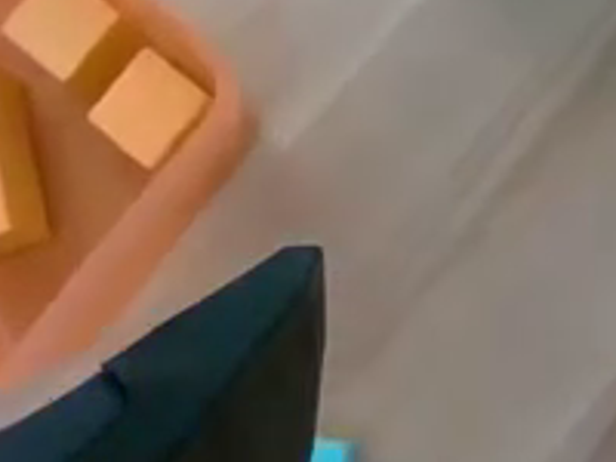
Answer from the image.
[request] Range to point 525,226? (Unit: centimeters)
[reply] 33.0 cm
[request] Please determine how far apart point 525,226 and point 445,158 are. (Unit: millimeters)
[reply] 36 mm
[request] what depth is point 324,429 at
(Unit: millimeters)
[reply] 338 mm
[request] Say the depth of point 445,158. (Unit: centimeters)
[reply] 33.8 cm
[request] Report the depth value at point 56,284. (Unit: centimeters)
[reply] 36.2 cm
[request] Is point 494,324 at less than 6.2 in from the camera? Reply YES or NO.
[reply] NO
